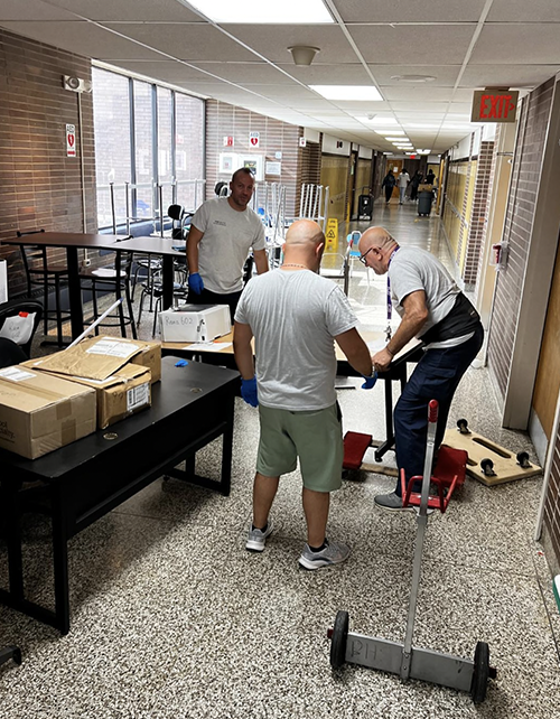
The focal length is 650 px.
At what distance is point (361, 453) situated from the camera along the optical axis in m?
3.73

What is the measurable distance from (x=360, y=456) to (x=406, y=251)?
1234 mm

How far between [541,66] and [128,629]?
4.00 m

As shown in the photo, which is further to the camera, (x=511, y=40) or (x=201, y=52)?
(x=201, y=52)

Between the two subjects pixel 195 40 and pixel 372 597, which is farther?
pixel 195 40

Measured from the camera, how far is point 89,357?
9.11 feet

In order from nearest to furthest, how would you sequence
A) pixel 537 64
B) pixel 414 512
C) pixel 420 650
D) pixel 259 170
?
1. pixel 420 650
2. pixel 414 512
3. pixel 537 64
4. pixel 259 170

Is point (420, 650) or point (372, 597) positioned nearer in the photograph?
point (420, 650)

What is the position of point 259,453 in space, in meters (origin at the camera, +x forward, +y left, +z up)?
(2.85, 0.09, -0.41)

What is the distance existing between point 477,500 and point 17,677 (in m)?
2.40

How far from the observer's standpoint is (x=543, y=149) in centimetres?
425

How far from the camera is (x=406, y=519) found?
3.30 metres

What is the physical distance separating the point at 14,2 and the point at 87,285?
488 centimetres

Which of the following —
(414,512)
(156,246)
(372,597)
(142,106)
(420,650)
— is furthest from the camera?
(142,106)

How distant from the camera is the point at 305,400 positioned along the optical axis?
2.60 meters

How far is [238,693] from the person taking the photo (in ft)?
7.07

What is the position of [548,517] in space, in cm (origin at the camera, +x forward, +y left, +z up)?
(306, -127, -75)

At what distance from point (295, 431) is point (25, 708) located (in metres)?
1.34

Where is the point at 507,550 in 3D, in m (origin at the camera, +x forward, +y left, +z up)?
(3.06, -1.08, -0.90)

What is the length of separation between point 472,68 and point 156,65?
98.9 inches

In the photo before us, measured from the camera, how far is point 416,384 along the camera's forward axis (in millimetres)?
3221

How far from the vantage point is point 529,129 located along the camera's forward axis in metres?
5.04

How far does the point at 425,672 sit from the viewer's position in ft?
7.23
